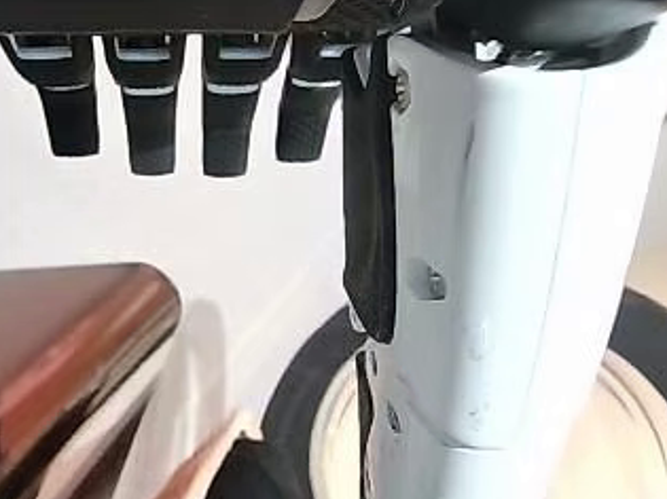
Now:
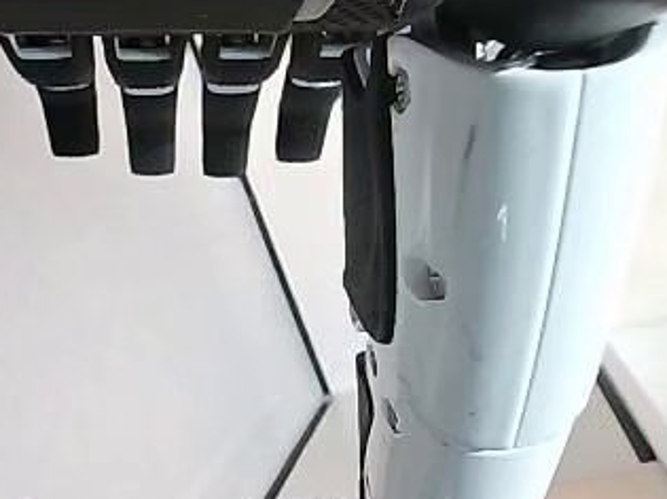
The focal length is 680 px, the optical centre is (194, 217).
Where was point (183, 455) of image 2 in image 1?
[283, 243]
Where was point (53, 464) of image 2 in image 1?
[161, 249]
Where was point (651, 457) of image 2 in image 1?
out of view
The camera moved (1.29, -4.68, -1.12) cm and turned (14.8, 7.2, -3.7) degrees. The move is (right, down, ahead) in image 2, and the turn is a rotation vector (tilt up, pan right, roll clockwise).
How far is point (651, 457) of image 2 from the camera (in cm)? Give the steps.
Same point in image 1: out of view, so can't triangulate
Depth by eye ≈ 82.2 cm
